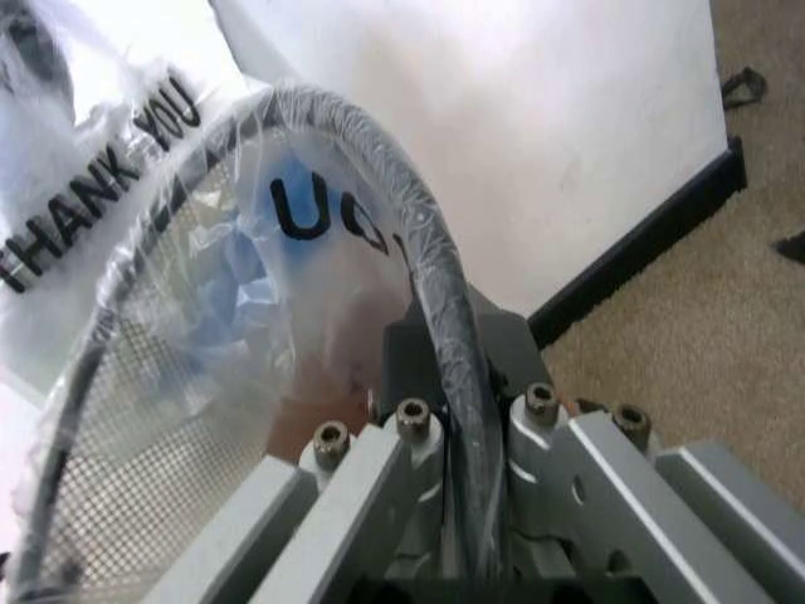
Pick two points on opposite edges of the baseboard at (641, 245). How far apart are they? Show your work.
Physical span ~ 4.4 cm
Opposite edges: (630, 232), (653, 258)
Span in pixels = sqrt((653 - 630)**2 + (258 - 232)**2) = 35 px
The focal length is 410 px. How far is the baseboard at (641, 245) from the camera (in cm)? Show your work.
Depth = focal length * physical span / span in pixels = 410 * 4.4 / 35 = 51.5 cm
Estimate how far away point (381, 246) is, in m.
0.151
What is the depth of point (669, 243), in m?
0.515
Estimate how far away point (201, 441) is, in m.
0.207
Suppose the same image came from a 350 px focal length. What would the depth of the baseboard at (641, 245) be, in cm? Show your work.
Depth = focal length * physical span / span in pixels = 350 * 4.4 / 35 = 44.0 cm
